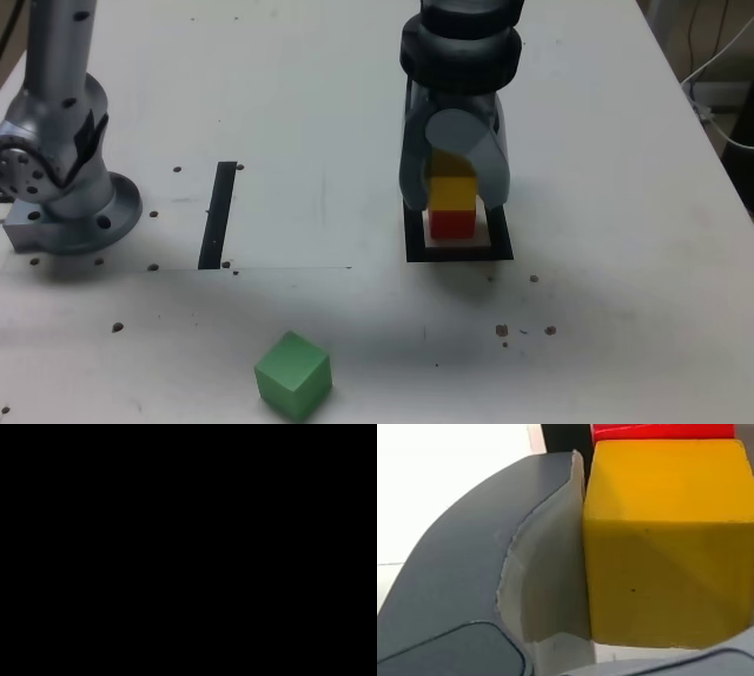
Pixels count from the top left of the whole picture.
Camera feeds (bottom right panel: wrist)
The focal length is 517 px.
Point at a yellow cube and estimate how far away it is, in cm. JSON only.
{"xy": [674, 546], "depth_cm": 11.1}
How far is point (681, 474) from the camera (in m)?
0.124
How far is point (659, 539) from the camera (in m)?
0.111
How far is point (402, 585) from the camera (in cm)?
8.4
